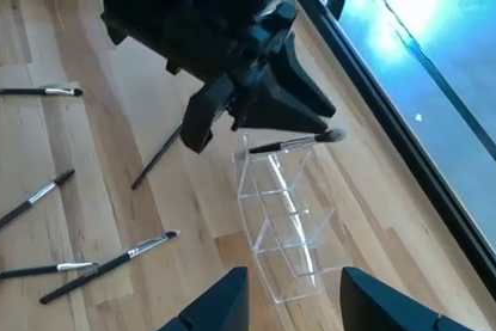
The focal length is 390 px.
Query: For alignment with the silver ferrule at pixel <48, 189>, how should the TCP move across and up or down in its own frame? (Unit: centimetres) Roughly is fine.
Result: left by 23 cm, down by 6 cm
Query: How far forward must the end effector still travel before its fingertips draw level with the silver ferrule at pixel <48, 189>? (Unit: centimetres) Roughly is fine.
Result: 28 cm
